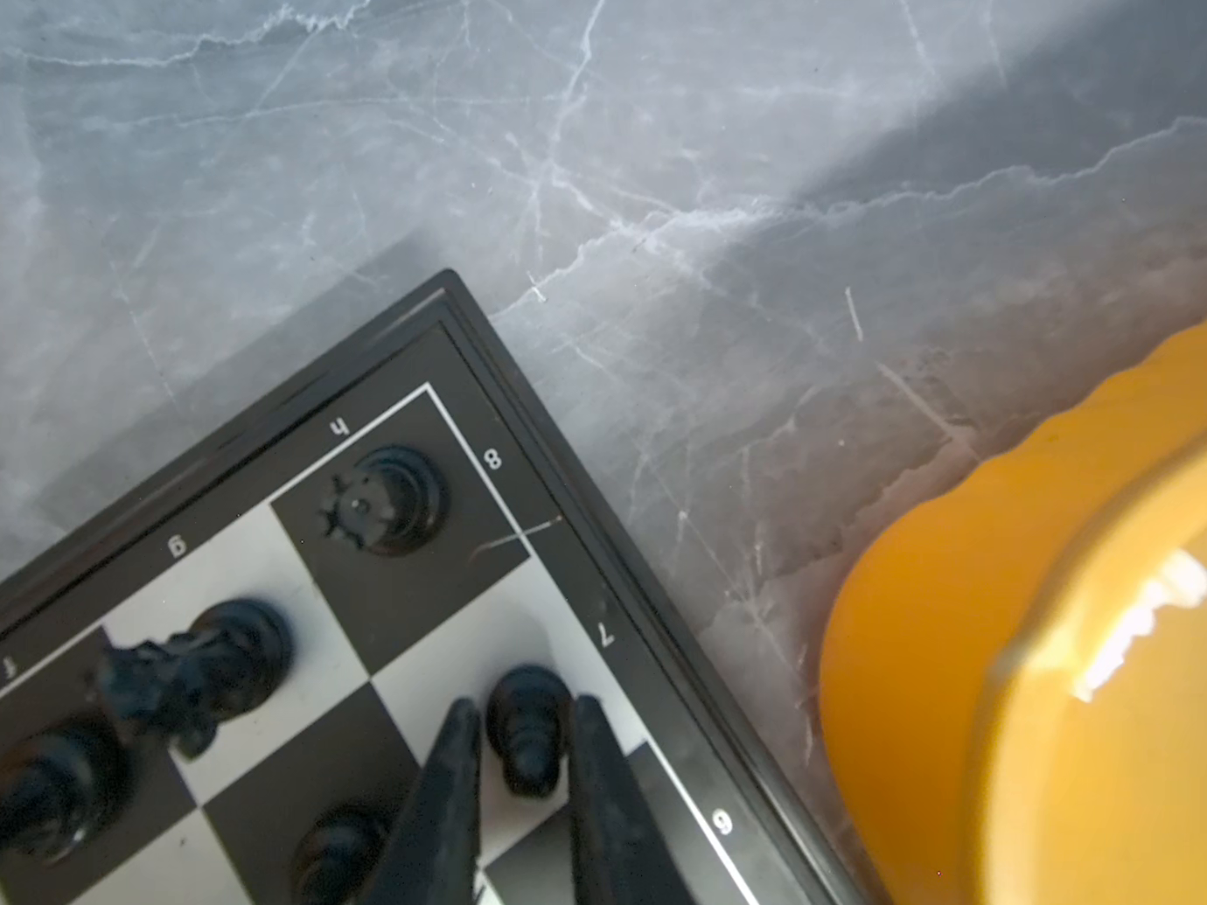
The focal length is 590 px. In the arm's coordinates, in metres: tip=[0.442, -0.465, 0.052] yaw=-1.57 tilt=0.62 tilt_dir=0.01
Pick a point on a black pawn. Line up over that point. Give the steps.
Black pawn: at (531, 696)
Going straight down, the gripper lands at: (520, 736)
Gap right in the image ≈ 0.002 m
Gap up in the image ≈ 0.005 m
Image right, in the arm's axes = (cos(yaw), sin(yaw)) = (cos(-1.57), sin(-1.57)) = (0.001, -1.000)
Image up, in the arm's axes = (-sin(yaw), cos(yaw)) = (1.000, 0.001)
Move = gap right × image right + gap up × image up = 0.002 × (0.001, -1.000) + 0.005 × (1.000, 0.001) = (0.005, -0.002) m
Goal = tip + move = (0.442, -0.465) + (0.005, -0.002) = (0.447, -0.467) m
Length of the move = √(0.005² + (-0.002)²) = 0.005 m
Lined up before the move (within 0.02 m)? 0.005 < 0.02, so yes
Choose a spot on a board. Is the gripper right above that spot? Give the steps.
Board: at (531, 583)
Going straight down, the gripper lands at: (520, 736)
Gap right in the image ≈ 0.002 m
Gap up in the image ≈ 0.021 m
Image right, in the arm's axes = (cos(yaw), sin(yaw)) = (cos(-1.57), sin(-1.57)) = (0.001, -1.000)
Image up, in the arm's axes = (-sin(yaw), cos(yaw)) = (1.000, 0.001)
Move = gap right × image right + gap up × image up = 0.002 × (0.001, -1.000) + 0.021 × (1.000, 0.001) = (0.021, -0.002) m
Goal = tip + move = (0.442, -0.465) + (0.021, -0.002) = (0.463, -0.467) m
Length of the move = √(0.021² + (-0.002)²) = 0.021 m
Lined up (within 0.02 m)? 0.021 ≥ 0.02, so no
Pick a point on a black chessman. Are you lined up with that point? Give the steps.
Black chessman: at (170, 688)
Going straight down, the gripper lands at: (520, 736)
Gap right in the image ≈ -0.048 m
Gap up in the image ≈ 0.011 m
Image right, in the arm's axes = (cos(yaw), sin(yaw)) = (cos(-1.57), sin(-1.57)) = (0.001, -1.000)
Image up, in the arm's axes = (-sin(yaw), cos(yaw)) = (1.000, 0.001)
Move = gap right × image right + gap up × image up = -0.048 × (0.001, -1.000) + 0.011 × (1.000, 0.001) = (0.011, 0.048) m
Goal = tip + move = (0.442, -0.465) + (0.011, 0.048) = (0.453, -0.417) m
Length of the move = √(0.011² + 0.048²) = 0.049 m
Lined up (within 0.02 m)? 0.049 ≥ 0.02, so no
